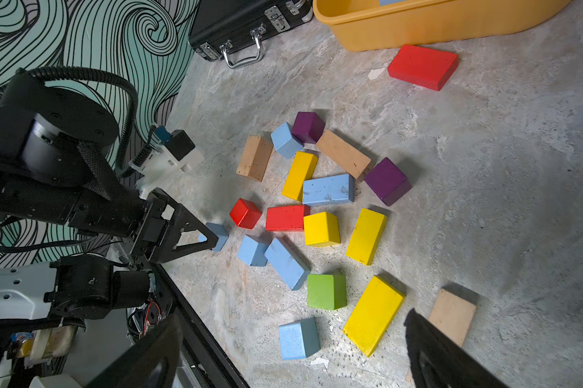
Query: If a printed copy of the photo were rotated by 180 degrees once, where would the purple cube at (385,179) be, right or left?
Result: left
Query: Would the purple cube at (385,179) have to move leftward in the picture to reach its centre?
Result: yes
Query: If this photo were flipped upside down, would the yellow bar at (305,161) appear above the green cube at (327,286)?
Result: no
